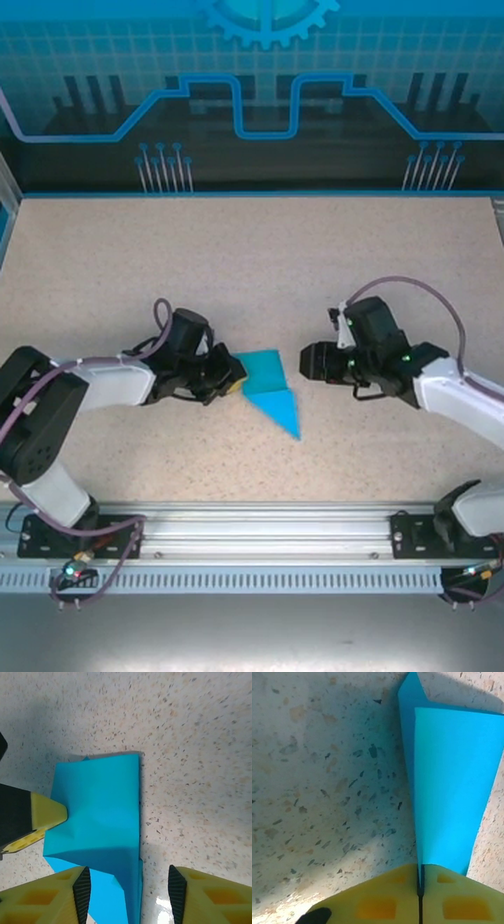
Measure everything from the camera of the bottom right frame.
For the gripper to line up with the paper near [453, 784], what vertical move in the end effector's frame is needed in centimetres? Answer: up 1.6cm
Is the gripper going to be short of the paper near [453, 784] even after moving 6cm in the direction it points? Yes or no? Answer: no
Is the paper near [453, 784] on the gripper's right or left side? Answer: right
